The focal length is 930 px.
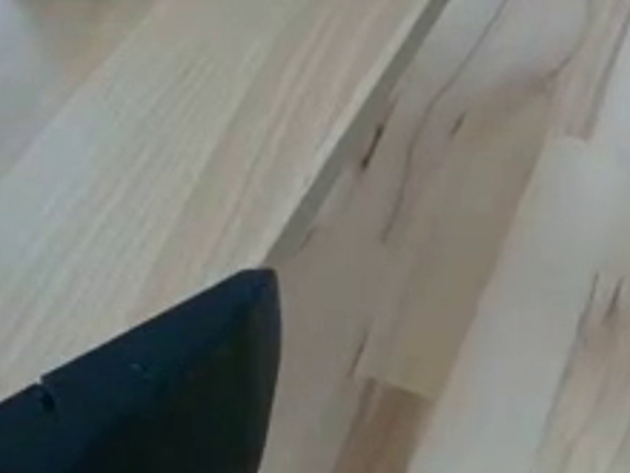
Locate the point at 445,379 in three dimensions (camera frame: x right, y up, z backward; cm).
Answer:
(5.4, -5.8, -38.4)

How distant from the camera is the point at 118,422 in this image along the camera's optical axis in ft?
0.24

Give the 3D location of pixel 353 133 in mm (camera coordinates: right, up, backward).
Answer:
(12, 31, -276)

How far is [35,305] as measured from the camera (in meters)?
0.26

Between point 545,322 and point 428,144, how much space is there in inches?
4.58

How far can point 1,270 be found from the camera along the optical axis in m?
0.27

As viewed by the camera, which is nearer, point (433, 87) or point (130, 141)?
point (130, 141)

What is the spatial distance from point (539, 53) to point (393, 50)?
0.22 metres

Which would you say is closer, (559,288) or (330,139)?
(330,139)

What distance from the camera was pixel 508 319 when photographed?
1.294 feet

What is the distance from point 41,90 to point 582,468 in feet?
0.77

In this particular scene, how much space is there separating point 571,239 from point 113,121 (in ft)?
0.71

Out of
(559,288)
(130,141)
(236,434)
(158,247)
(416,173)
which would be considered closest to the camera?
(236,434)

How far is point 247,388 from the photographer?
9.9 cm

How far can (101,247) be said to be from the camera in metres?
0.27

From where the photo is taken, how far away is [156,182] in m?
0.28

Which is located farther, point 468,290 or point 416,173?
point 416,173

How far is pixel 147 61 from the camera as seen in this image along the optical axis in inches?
12.08

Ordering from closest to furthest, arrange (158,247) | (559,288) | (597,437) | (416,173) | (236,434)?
(236,434)
(158,247)
(597,437)
(559,288)
(416,173)

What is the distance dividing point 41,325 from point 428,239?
0.21 metres

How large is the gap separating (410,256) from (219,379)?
0.34 metres

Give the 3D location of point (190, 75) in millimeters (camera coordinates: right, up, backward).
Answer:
(-38, 51, -299)

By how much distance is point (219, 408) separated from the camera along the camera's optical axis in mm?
92
